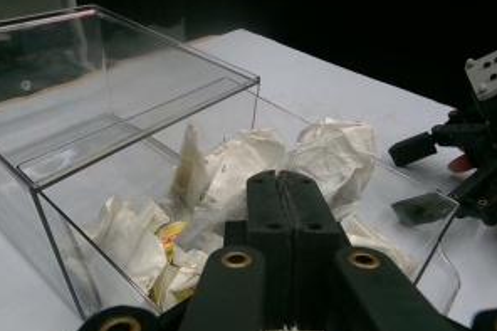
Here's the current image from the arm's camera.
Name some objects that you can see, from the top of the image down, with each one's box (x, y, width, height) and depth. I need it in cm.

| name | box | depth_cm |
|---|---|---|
| crumpled white paper | [171, 123, 39, 87] | 23.2 |
| crumpled white paper | [82, 195, 88, 97] | 19.4 |
| crumpled white paper | [341, 215, 72, 61] | 20.7 |
| yellow wrapper | [156, 222, 30, 38] | 21.7 |
| crumpled white paper | [154, 247, 54, 64] | 18.2 |

